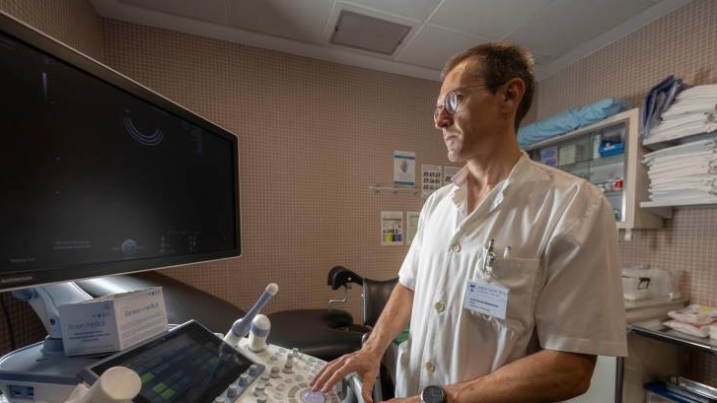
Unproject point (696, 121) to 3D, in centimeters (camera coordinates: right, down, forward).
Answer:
(170, -40, 150)

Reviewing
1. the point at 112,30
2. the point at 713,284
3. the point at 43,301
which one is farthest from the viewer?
the point at 112,30

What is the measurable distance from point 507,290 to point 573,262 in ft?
0.54

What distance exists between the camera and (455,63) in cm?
99

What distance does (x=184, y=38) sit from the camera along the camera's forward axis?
2.03 meters

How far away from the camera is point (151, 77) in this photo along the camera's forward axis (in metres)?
1.96

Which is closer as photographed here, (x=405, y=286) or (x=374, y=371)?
(x=374, y=371)

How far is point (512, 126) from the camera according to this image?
0.96 metres

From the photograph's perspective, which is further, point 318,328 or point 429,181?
point 429,181

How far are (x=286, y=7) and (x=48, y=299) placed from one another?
6.16ft

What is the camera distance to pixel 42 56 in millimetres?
446

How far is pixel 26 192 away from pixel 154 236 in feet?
0.76

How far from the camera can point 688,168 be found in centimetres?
153

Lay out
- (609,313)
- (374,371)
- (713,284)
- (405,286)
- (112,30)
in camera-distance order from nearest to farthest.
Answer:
(609,313), (374,371), (405,286), (713,284), (112,30)

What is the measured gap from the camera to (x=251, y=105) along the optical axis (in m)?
2.17

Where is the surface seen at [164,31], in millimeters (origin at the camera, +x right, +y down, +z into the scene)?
(-1274, -1117, 1988)

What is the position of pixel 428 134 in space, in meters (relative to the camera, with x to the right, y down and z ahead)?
(0.63, -0.59, 2.67)

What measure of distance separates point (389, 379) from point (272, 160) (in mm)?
1622

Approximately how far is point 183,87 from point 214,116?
26cm

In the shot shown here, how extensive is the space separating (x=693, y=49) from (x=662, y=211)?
947 mm

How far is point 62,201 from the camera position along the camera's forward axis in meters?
0.47

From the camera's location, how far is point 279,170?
7.33ft

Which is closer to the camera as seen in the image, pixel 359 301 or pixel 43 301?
pixel 43 301
